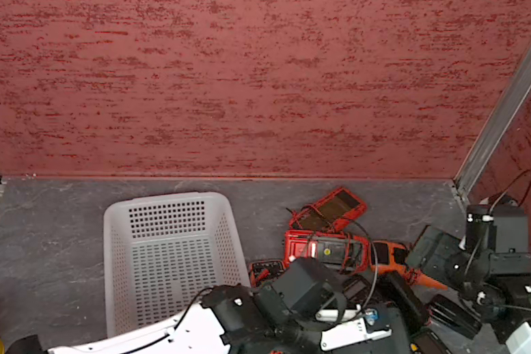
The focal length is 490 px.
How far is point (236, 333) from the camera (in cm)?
52.9
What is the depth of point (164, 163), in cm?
123.6
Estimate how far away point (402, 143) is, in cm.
118.7
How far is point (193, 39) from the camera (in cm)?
97.1
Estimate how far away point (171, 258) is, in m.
1.076
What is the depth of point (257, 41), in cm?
97.9
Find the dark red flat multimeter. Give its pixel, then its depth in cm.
(331, 212), 113.2 cm
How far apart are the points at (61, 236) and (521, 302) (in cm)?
89.2
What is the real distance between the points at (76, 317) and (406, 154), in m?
0.864
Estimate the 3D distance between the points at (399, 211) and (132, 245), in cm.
62.9
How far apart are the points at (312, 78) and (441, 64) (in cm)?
26.5
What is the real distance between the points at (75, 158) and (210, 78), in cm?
40.5
